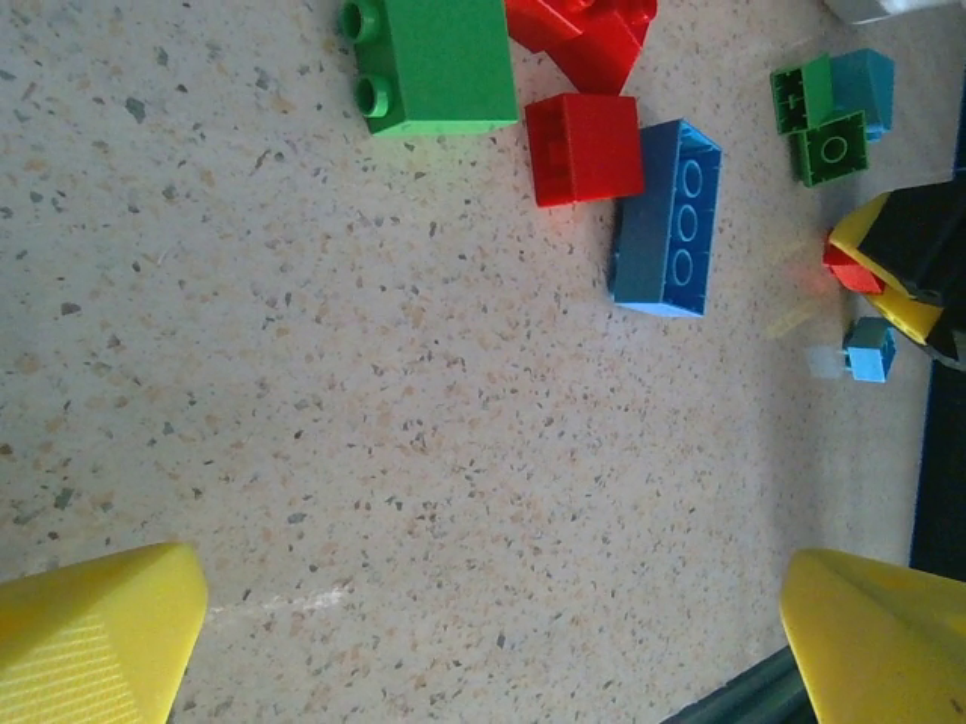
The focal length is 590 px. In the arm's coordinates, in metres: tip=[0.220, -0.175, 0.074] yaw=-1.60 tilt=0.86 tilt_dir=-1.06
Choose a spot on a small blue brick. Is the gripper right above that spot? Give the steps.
Small blue brick: pixel (870, 343)
Spot straight below the gripper: (301, 491)
Error right in the image ≈ 0.391 m
Error up in the image ≈ 0.026 m
Image right, in the arm's axes = (cos(yaw), sin(yaw)) = (cos(-1.60), sin(-1.60)) = (-0.029, -1.000)
Image up, in the arm's axes = (-sin(yaw), cos(yaw)) = (1.000, -0.029)
Move = error right · image right + error up · image up = 0.391 · (-0.029, -1.000) + 0.026 · (1.000, -0.029) = (0.015, -0.392) m
New position = tip + move = (0.220, -0.175) + (0.015, -0.392) = (0.235, -0.567) m
Distance to move = √(0.015² + (-0.392)²) = 0.392 m
Lined up (within 0.02 m)? 0.392 ≥ 0.02, so no
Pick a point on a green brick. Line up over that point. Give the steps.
Green brick: pixel (430, 59)
Spot straight below the gripper: (301, 491)
Error right in the image ≈ 0.026 m
Error up in the image ≈ 0.102 m
Image right, in the arm's axes = (cos(yaw), sin(yaw)) = (cos(-1.60), sin(-1.60)) = (-0.029, -1.000)
Image up, in the arm's axes = (-sin(yaw), cos(yaw)) = (1.000, -0.029)
Move = error right · image right + error up · image up = 0.026 · (-0.029, -1.000) + 0.102 · (1.000, -0.029) = (0.101, -0.029) m
New position = tip + move = (0.220, -0.175) + (0.101, -0.029) = (0.321, -0.204) m
Distance to move = √(0.101² + (-0.029)²) = 0.105 m
Lined up before the move (within 0.02 m)? 0.105 ≥ 0.02, so no
